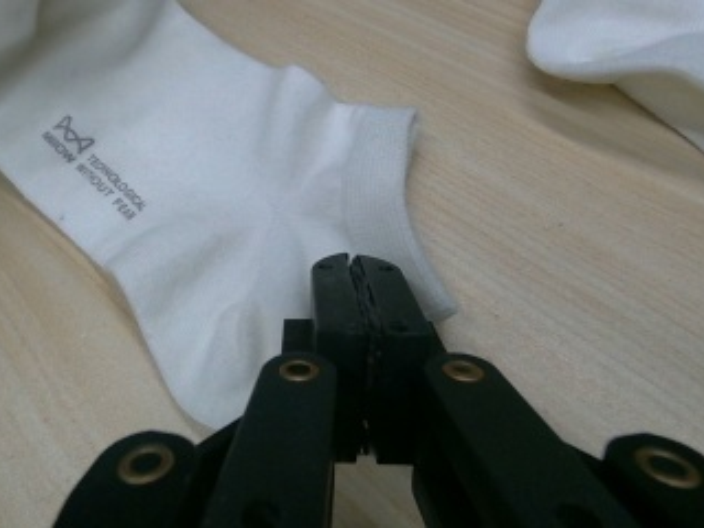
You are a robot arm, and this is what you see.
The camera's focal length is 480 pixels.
For the spot at (47,84) and the spot at (331,346), how much farther from the camera is the first? -> I'd say 0.070 meters.
How far away from the viewer does the crumpled sock at (669,67) sit? -> Depth: 0.121 meters.
How far off is the spot at (291,212) from whoever took this picture? -> I'd estimate 0.108 meters.
What's the distance from my viewpoint to the spot at (339,335)? -> The spot at (339,335) sits about 0.074 meters away.
Tell me how far into the scene the spot at (124,337) sits, measured from the camera. -> It's 0.115 meters away.
